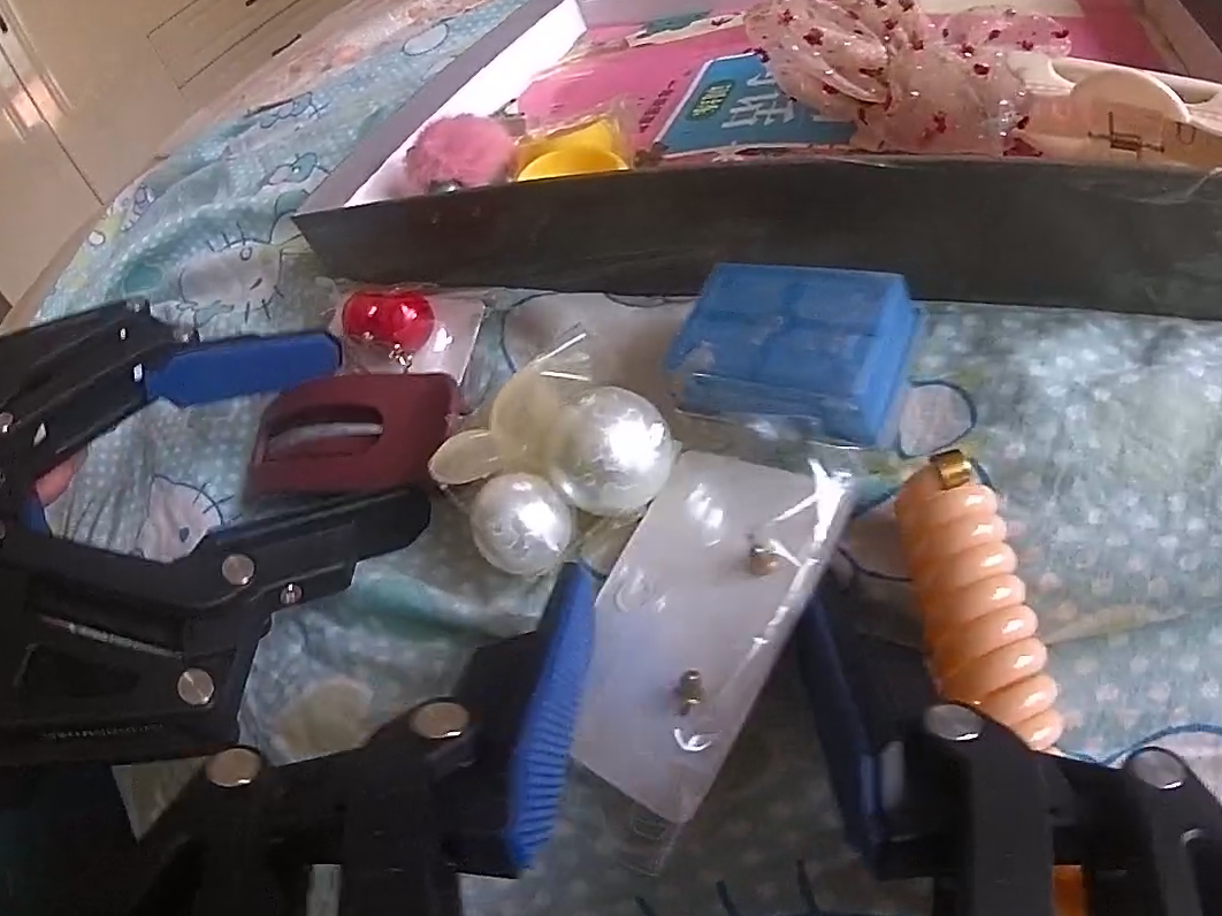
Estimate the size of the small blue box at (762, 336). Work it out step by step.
Actual size ~ 4.3 cm
Edges: (684, 321), (907, 366)
Size in pixels = sqrt((907 - 684)**2 + (366 - 321)**2) = 227 px
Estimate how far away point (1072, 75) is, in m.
0.157
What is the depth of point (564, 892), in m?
0.097
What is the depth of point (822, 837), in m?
0.093
